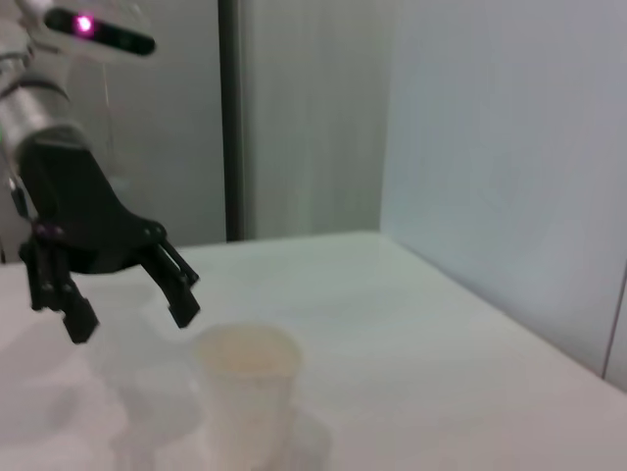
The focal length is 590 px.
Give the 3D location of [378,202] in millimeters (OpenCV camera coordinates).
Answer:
(126, -75, 1279)

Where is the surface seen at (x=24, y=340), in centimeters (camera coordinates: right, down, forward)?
(-27.2, 9.5, 55.0)

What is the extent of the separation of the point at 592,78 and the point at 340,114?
2.914 ft

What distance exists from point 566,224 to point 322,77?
3.193ft

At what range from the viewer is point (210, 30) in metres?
1.94

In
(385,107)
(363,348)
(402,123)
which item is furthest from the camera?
(385,107)

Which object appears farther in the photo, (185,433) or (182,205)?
(182,205)

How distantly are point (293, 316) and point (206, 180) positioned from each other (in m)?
1.53

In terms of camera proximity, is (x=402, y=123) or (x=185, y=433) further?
(x=402, y=123)

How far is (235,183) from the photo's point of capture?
215.0cm

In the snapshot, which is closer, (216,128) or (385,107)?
(385,107)

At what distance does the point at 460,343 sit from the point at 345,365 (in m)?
0.13

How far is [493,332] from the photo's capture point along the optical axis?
0.61 m

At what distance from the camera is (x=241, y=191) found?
2.15m

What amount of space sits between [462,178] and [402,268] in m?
0.14

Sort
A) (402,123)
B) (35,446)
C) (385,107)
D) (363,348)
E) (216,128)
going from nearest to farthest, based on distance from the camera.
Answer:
(35,446), (363,348), (402,123), (385,107), (216,128)

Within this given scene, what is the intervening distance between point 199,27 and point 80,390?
5.412ft

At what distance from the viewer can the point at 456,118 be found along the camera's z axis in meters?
0.71

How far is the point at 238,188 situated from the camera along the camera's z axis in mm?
2158

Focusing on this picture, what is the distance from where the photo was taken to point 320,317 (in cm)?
62.3

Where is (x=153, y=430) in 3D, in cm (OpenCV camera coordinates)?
(-12.3, 14.2, 44.1)

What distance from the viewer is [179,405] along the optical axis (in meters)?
0.47

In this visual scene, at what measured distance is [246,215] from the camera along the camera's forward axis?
6.997 ft
